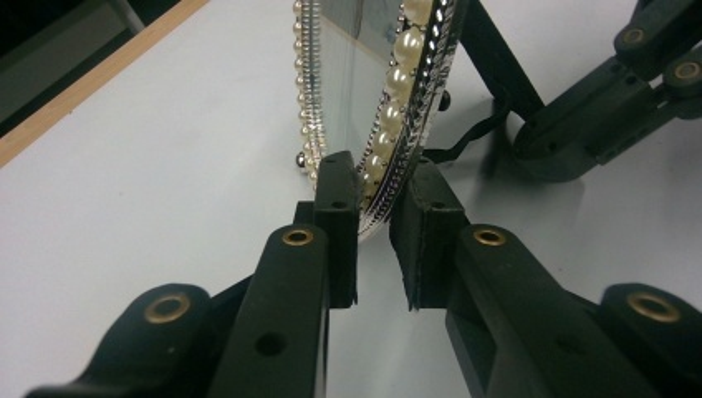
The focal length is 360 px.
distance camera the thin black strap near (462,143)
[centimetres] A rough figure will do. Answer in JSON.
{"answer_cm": 18}
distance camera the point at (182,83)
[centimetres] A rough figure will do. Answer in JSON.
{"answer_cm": 29}
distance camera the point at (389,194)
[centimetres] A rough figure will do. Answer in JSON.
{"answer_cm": 10}
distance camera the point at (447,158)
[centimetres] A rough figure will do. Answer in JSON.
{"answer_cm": 18}
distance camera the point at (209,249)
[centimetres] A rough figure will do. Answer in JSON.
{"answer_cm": 18}
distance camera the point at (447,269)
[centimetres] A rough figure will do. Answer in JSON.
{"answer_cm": 9}
